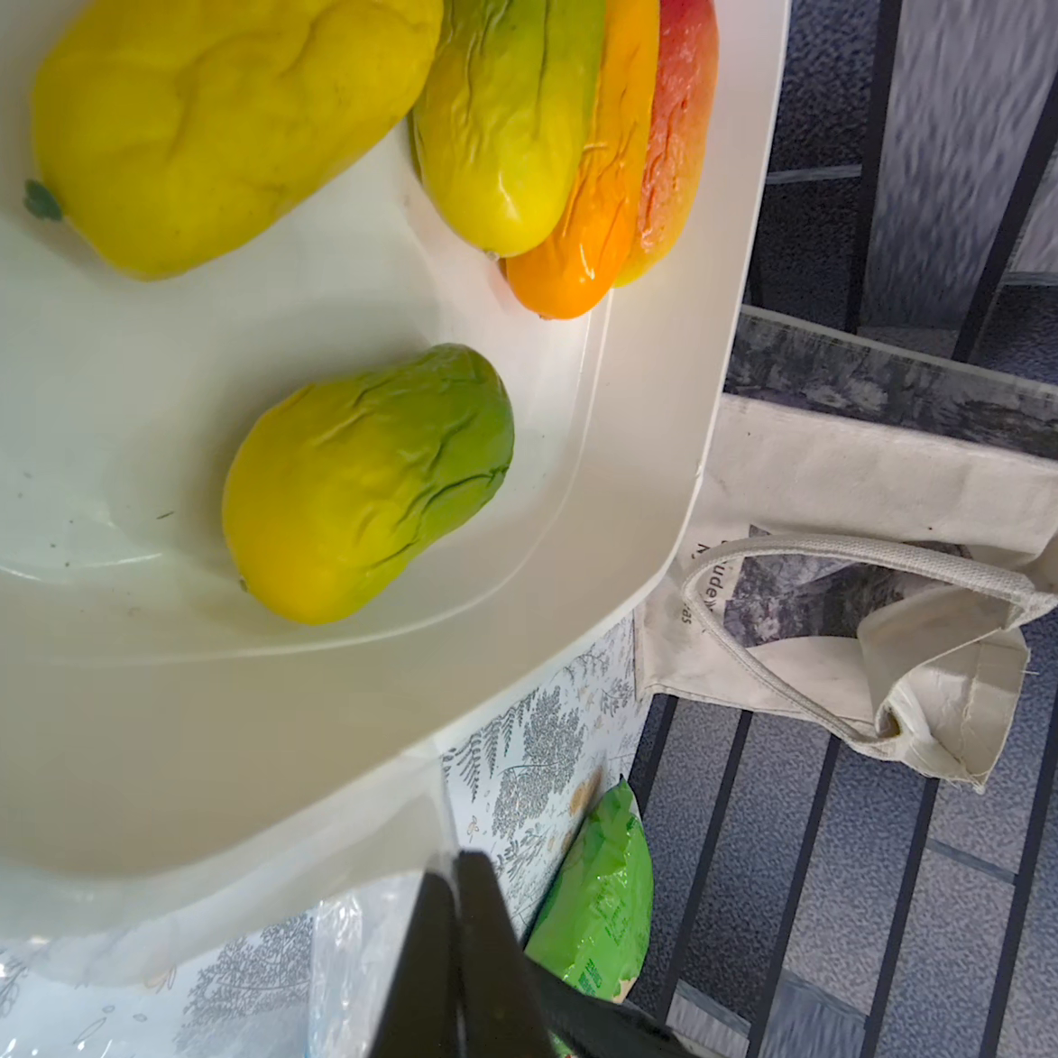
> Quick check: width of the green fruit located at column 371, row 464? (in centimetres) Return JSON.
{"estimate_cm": 5.3}
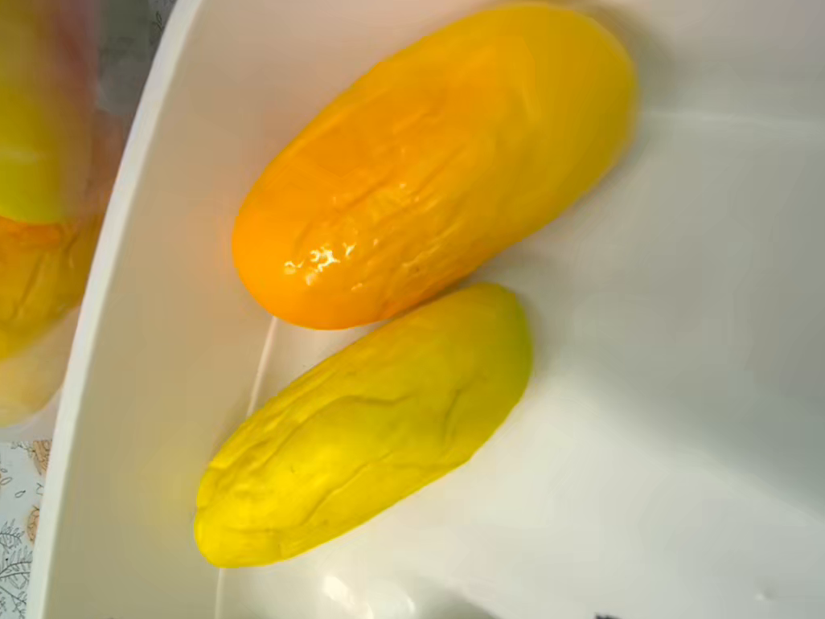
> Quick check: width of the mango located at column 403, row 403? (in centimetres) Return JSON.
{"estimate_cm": 4.4}
